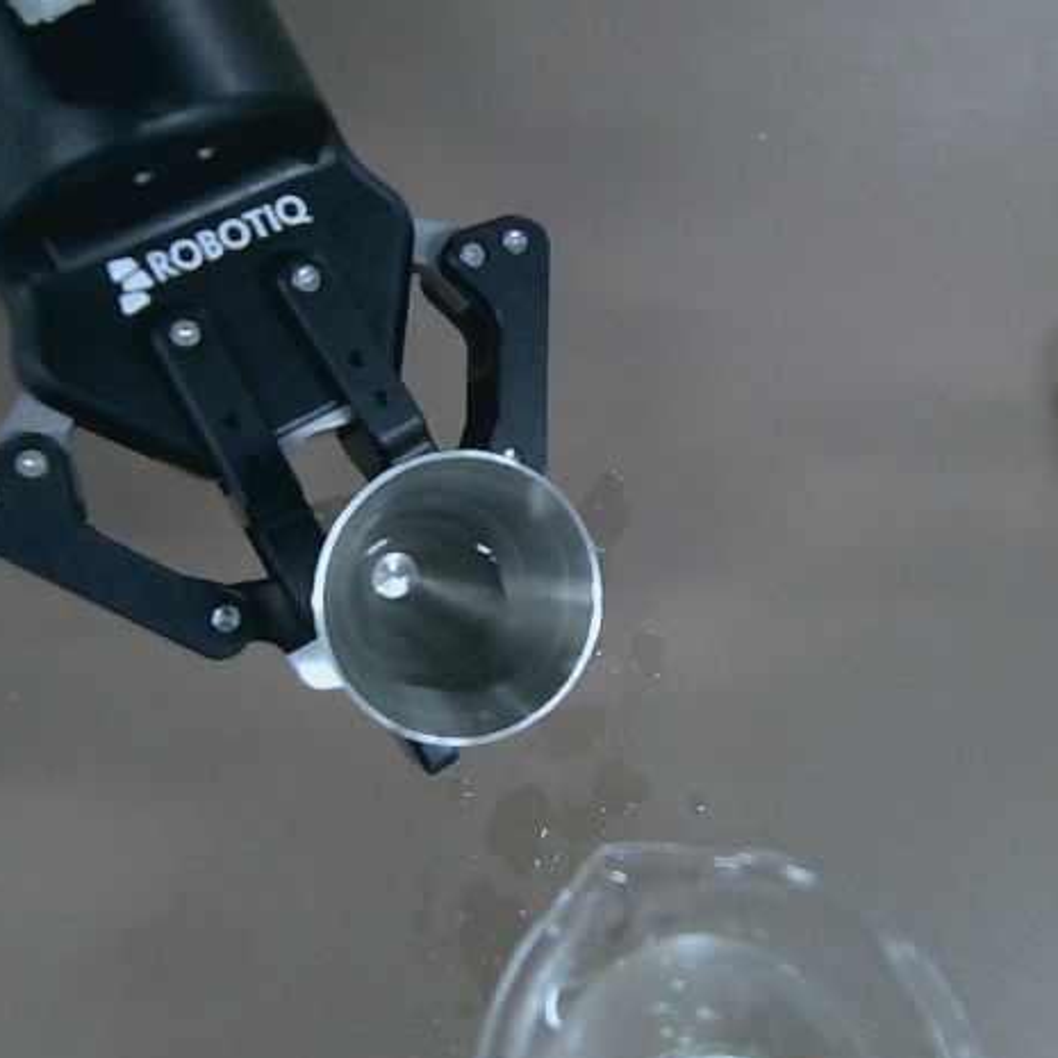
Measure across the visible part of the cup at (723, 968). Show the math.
Real span ≈ 14.9 cm
Edges: (506, 968), (933, 968)
Apparent span = 933 − 506 = 427 px
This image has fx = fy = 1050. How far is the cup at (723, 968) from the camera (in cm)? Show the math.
Distance = focal length × real span ÷ apparent span = 1050 × 14.9 ÷ 427 = 36.6 cm
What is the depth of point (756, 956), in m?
0.356
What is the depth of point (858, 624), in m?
0.395
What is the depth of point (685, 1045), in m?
0.345
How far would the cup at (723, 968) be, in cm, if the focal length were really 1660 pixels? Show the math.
Distance = focal length × real span ÷ apparent span = 1660 × 14.9 ÷ 427 = 57.9 cm
